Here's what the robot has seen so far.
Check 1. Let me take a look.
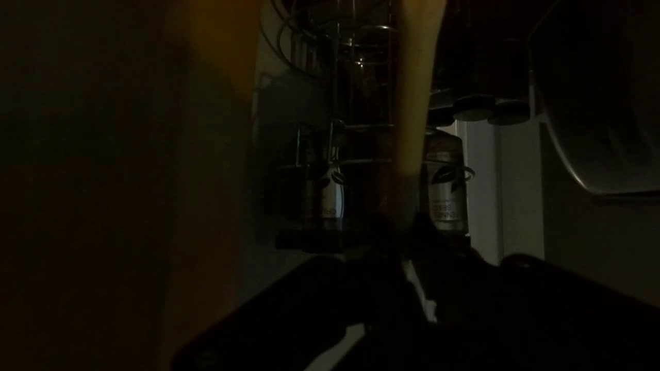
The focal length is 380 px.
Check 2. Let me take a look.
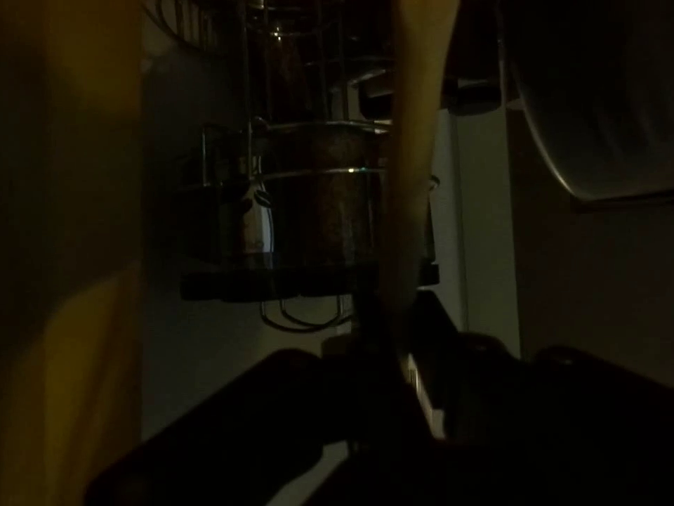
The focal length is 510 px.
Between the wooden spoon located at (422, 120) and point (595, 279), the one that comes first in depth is the wooden spoon located at (422, 120).
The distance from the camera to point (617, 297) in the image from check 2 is 2338 mm.
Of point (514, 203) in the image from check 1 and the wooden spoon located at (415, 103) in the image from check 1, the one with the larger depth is point (514, 203) in the image from check 1.
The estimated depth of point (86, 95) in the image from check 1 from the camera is 131 mm.
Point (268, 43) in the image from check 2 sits 374 mm from the camera.
